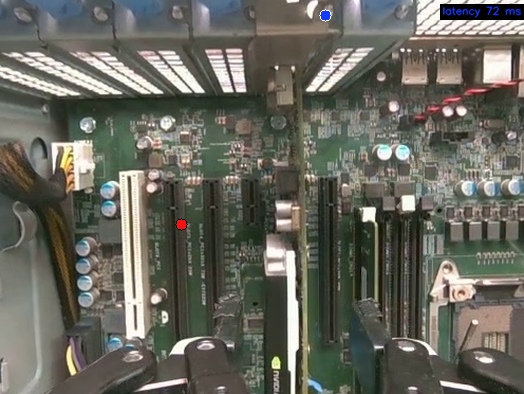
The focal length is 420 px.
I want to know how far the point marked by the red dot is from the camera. 22.3 cm
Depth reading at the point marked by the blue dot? 11.0 cm
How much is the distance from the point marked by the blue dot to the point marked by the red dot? 14.3 cm
